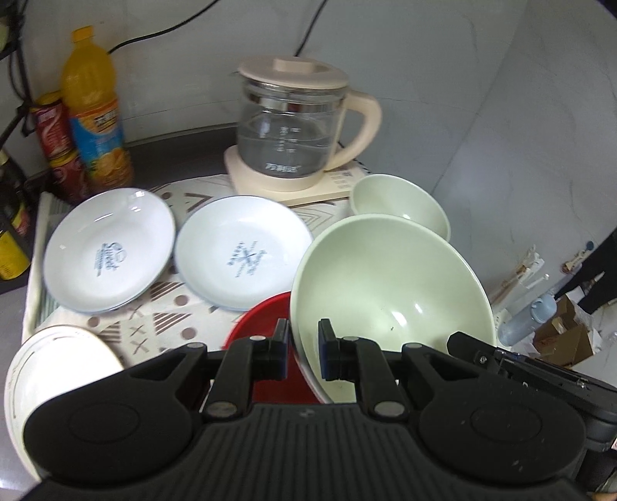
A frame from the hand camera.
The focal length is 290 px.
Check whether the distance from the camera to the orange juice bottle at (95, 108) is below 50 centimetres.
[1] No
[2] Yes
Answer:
[2]
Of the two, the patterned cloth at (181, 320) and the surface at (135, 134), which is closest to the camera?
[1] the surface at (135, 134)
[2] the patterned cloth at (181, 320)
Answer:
[2]
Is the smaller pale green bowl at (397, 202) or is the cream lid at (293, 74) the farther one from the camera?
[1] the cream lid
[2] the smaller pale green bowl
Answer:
[2]
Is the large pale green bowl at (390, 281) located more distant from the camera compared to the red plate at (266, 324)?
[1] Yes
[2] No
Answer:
[2]
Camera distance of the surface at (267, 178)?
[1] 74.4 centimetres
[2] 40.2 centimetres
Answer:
[2]
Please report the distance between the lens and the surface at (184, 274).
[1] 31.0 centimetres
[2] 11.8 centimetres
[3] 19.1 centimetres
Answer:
[1]
